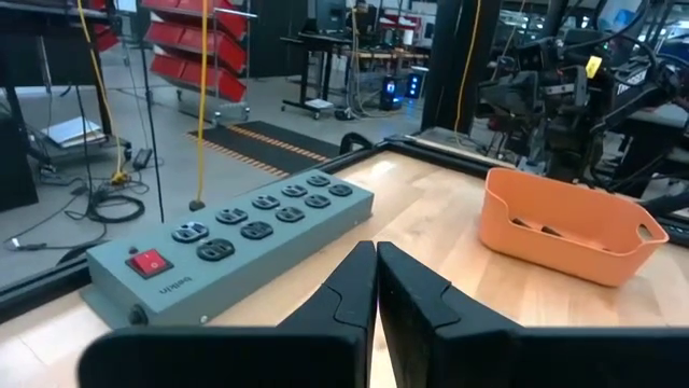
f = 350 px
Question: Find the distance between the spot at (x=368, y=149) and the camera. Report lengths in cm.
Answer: 74.8

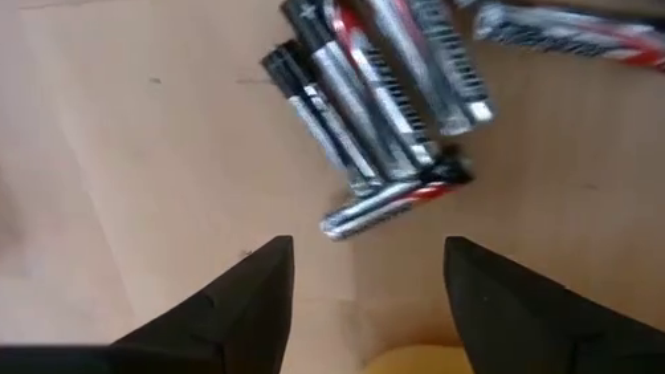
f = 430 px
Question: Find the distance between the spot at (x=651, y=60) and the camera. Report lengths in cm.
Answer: 8.2

